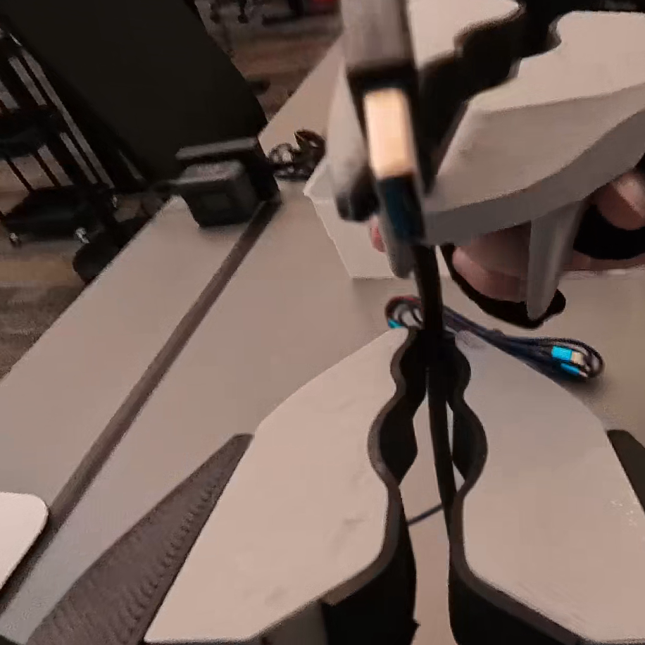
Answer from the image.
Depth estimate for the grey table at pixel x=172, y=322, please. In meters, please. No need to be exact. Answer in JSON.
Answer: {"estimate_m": 0.62}
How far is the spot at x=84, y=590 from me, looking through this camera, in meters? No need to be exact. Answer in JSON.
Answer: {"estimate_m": 0.07}
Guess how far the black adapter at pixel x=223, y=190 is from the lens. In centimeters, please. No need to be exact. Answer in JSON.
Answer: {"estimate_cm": 71}
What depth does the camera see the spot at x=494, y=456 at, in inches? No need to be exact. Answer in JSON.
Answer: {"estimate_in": 3}
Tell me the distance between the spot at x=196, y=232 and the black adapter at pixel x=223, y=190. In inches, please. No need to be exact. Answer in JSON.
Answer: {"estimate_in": 3}
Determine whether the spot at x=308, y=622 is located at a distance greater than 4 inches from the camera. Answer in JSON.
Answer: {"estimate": false}
